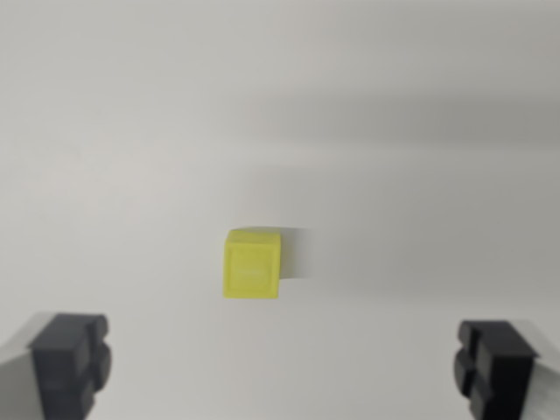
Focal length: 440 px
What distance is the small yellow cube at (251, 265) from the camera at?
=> Its depth is about 42.3 centimeters.
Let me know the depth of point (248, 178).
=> 45.5 centimeters.
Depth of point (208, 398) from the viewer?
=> I'd estimate 50.2 centimeters.
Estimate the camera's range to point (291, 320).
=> That's 48.5 centimeters.
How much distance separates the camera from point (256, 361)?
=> It's 49.4 centimeters away.
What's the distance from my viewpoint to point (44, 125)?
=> It's 44.5 centimeters away.
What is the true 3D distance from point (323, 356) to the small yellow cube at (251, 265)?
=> About 14.9 centimeters apart.
